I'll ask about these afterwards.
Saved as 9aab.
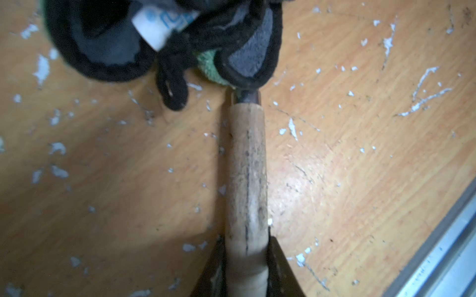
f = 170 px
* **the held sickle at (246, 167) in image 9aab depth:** 8.4 centimeters.
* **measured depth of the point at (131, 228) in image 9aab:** 9.0 centimeters.
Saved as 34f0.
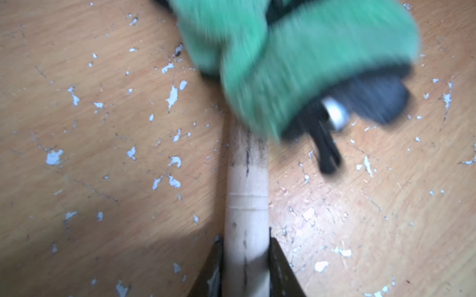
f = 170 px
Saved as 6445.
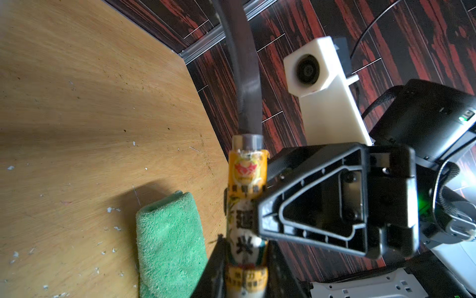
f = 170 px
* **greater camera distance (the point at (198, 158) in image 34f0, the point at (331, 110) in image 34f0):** The point at (198, 158) in image 34f0.
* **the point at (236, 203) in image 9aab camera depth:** 8.3 centimeters.
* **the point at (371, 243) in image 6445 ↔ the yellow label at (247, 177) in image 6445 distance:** 9.9 centimeters.
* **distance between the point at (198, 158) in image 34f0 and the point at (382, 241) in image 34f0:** 13.2 centimeters.
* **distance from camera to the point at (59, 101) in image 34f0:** 10.6 centimeters.
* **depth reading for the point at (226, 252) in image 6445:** 7.9 centimeters.
